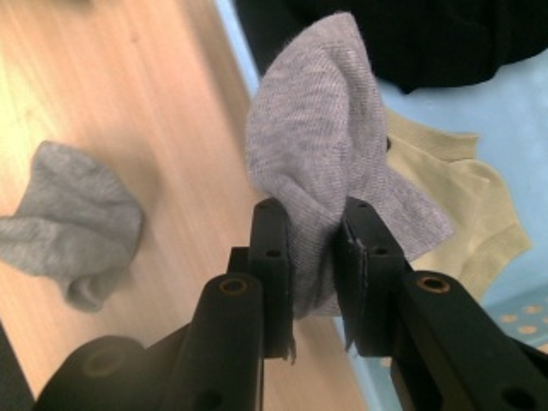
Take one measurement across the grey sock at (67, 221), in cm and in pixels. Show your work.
Real span ≈ 6.5 cm
Edges: (33, 275), (103, 168)
Span in pixels = √((103 - 33)² + (275 - 168)²) = 128 px
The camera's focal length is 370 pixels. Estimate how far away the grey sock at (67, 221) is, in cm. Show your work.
Distance from the camera = focal length × real span / span in pixels = 370 × 6.5 / 128 = 18.8 cm
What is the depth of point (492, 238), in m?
0.232
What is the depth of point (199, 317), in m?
0.062
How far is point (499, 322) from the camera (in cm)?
22.2
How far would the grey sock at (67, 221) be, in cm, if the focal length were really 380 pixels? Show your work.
Distance from the camera = focal length × real span / span in pixels = 380 × 6.5 / 128 = 19.3 cm
